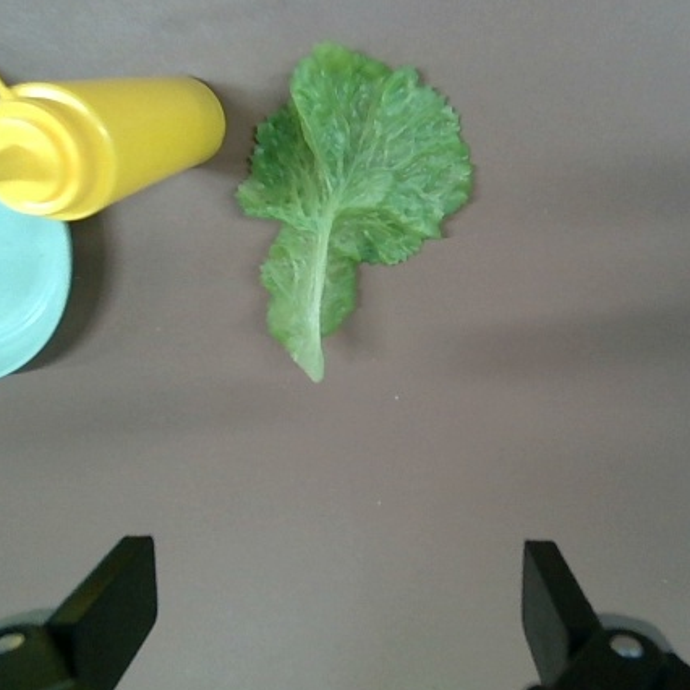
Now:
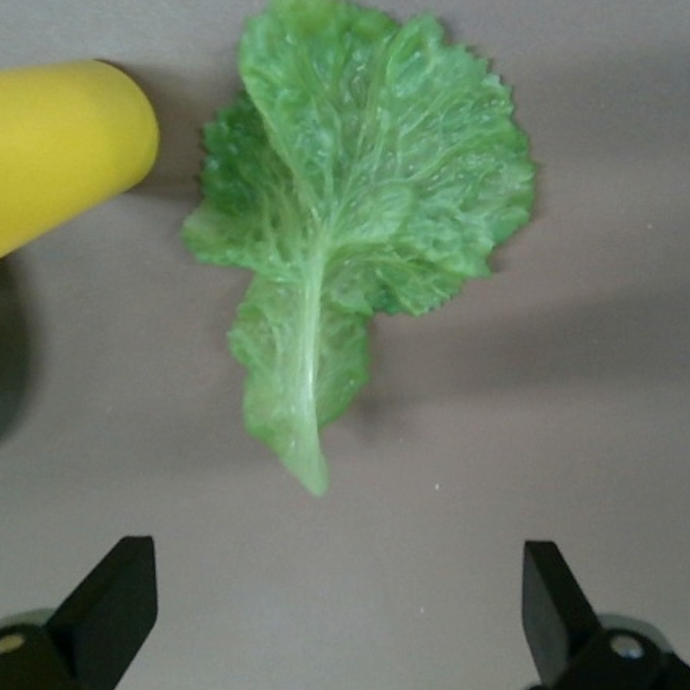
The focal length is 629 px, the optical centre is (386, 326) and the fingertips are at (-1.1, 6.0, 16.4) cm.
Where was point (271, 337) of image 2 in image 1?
[291, 270]
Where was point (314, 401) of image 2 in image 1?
[319, 314]
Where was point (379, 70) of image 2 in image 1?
[377, 97]
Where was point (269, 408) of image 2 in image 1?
[287, 318]
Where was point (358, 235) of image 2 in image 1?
[356, 202]
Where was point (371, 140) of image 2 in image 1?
[368, 141]
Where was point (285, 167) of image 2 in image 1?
[312, 155]
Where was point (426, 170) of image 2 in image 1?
[402, 164]
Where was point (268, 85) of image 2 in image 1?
[308, 100]
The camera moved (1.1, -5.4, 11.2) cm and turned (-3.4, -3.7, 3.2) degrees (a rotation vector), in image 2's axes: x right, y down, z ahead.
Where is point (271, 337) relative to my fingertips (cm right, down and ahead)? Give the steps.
Match in image 1: (291, 270)
Lens distortion: small
Without the rotation = (291, 270) rotated by (3.4, 3.7, -3.2) degrees = (328, 237)
Disparity in y = 237 − 337 = -100 px
Pixels from centre = 237 − 326 = -89 px
Depth = (focal length × move down − pixels from centre × move ahead) ÷ disparity = (629 × (-5.4) − (-89) × 11.2) ÷ (-100) = (-3396.6 − (-996.8)) ÷ (-100) = -2399.8 ÷ (-100) = 24.0 cm
Right of the camera = (x − centre x) × depth ÷ focal length = (271 − 386) × 24.0 ÷ 629 = -4.4 cm
Down from the camera = (y − centre y) × depth ÷ focal length = (337 − 326) × 24.0 ÷ 629 = 0.4 cm
Offset = (right, down, depth) − fingertips = (-4.4, 0.4, 24.0) − (-1.1, 6.0, 16.4) = (-3.3, -5.6, 7.6) cm
Between the fingers? no
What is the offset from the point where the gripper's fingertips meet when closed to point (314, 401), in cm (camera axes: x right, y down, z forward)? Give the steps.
Match in image 1: (319, 314)
Lens distortion: small
Without the rotation = (319, 314) rotated by (3.4, 3.7, -3.2) degrees = (358, 279)
Disparity in y = 279 − 401 = -122 px
Pixels from centre = 279 − 326 = -47 px
Depth = (focal length × move down − pixels from centre × move ahead) ÷ disparity = (629 × (-5.4) − (-47) × 11.2) ÷ (-122) = (-3396.6 − (-526.4)) ÷ (-122) = -2870.2 ÷ (-122) = 23.5 cm
Right of the camera = (x − centre x) × depth ÷ focal length = (314 − 386) × 23.5 ÷ 629 = -2.7 cm
Down from the camera = (y − centre y) × depth ÷ focal length = (401 − 326) × 23.5 ÷ 629 = 2.8 cm
Offset = (right, down, depth) − fingertips = (-2.7, 2.8, 23.5) − (-1.1, 6.0, 16.4) = (-1.6, -3.2, 7.1) cm
Between the fingers? no
